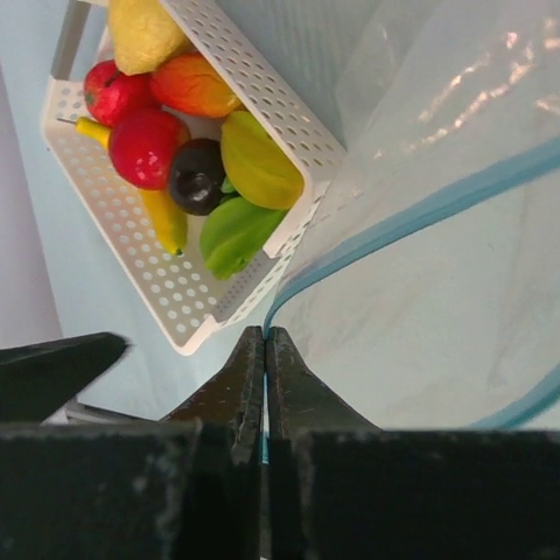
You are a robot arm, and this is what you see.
### After the wrist spins the camera 180 degrees about its viewing axis, where does the red apple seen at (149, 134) appear, right or left?
Right.

### With y pointing up, when moving the mouse from the red apple to the yellow banana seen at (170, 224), is the vertical offset positive or negative?
Negative.

